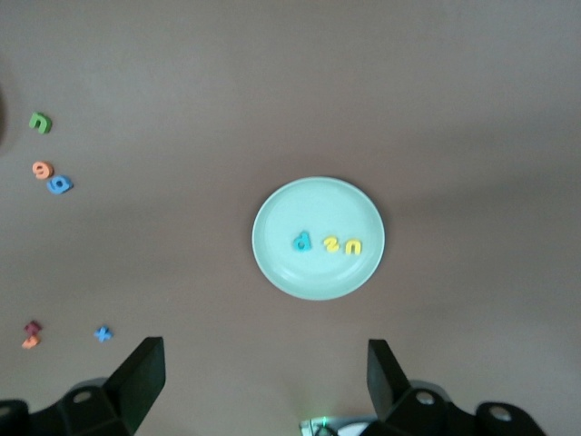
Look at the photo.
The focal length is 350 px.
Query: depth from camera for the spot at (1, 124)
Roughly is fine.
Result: Close to 522 mm.
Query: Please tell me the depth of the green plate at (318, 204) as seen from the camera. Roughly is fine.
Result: That's 530 mm.
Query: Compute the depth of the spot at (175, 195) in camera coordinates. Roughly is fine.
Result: I'd say 543 mm.
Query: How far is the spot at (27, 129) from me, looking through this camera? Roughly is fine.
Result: About 522 mm from the camera.
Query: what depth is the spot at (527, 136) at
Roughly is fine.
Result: The depth is 481 mm.
